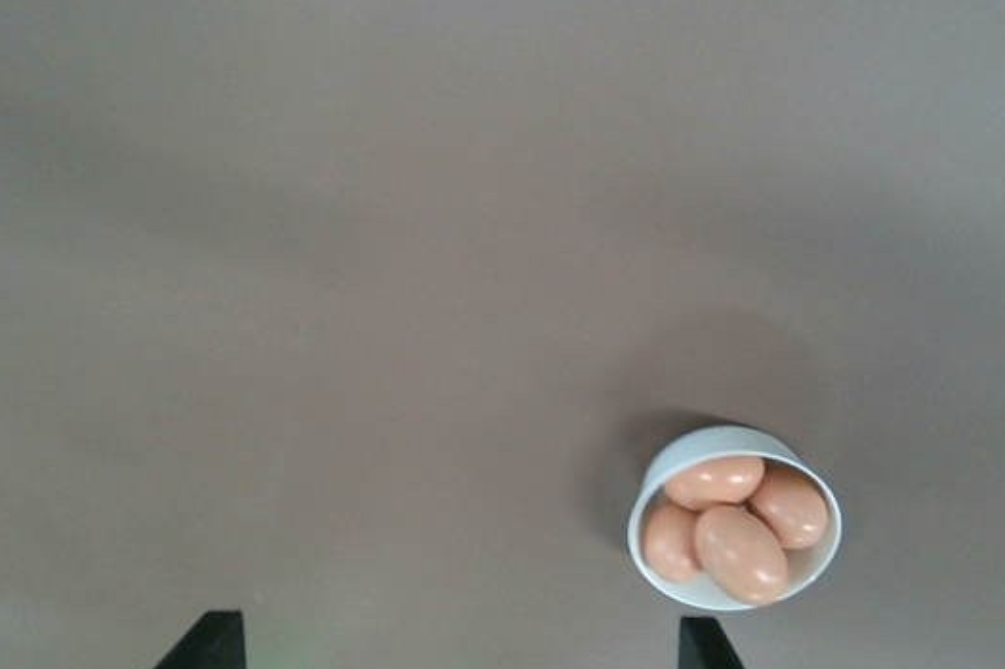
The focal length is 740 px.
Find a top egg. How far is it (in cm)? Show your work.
Pixel: (727, 479)
Edge pixels: (666, 492), (764, 474)
Size in pixels = √((764 - 666)² + (492 - 474)²) = 100 px
Actual size ≈ 5.5 cm
Distance = focal length × actual size / size in pixels = 740 × 5.5 / 100 = 40.7 cm
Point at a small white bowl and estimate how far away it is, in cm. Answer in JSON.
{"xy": [706, 445], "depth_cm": 41.8}
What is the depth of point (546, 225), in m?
0.39
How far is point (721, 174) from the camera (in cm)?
37.1
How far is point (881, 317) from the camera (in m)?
0.40
